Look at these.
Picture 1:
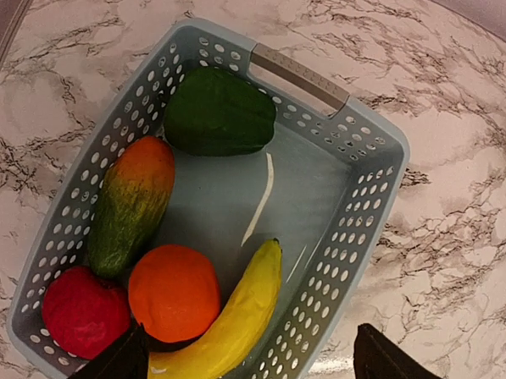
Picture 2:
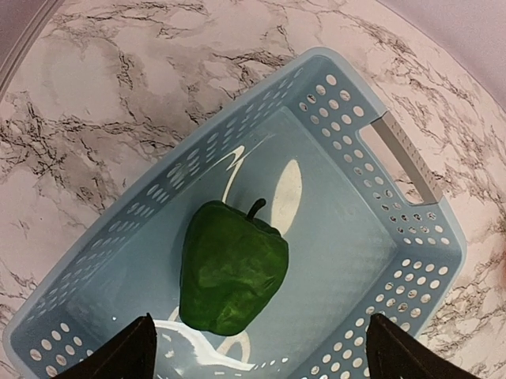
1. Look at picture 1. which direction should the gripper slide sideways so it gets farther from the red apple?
right
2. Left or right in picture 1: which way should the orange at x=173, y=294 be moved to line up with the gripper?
right
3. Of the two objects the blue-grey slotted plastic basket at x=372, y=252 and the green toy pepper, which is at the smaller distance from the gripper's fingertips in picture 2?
green toy pepper
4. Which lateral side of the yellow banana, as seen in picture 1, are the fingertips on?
right
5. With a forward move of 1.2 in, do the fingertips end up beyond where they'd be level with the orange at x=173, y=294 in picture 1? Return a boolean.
false
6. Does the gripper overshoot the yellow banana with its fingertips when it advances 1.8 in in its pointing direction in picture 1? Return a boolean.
false
